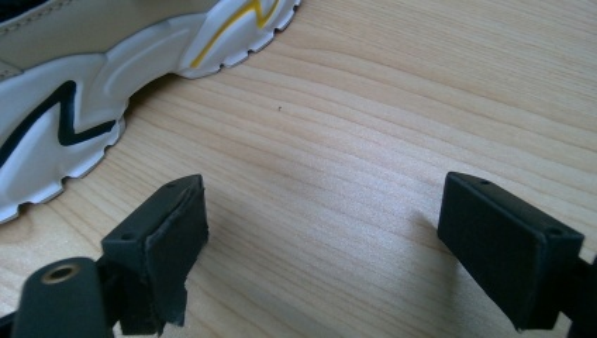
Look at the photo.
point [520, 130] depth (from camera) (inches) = 4.8
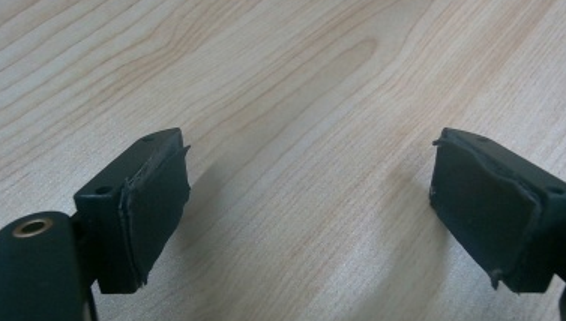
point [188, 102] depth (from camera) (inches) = 5.3
